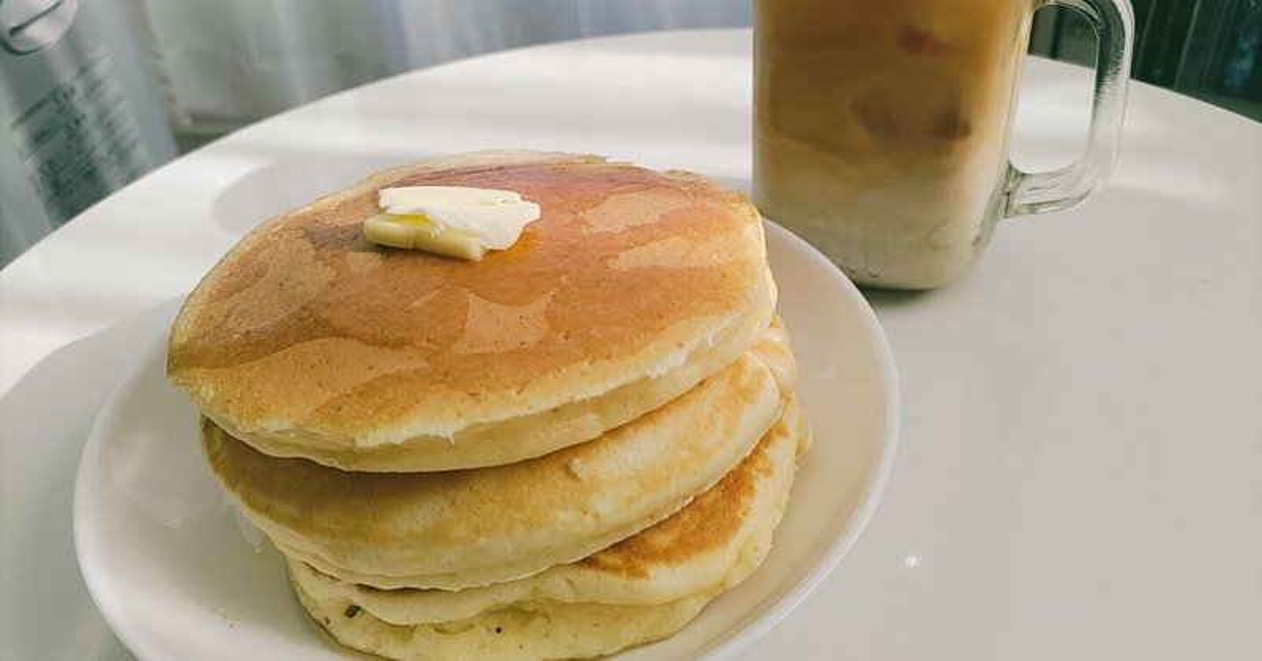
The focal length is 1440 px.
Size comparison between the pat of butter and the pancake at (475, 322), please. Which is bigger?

The pancake

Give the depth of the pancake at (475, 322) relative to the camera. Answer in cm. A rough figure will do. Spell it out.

Thirty-two centimetres

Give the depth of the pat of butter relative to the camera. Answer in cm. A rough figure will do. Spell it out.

Thirty-four centimetres

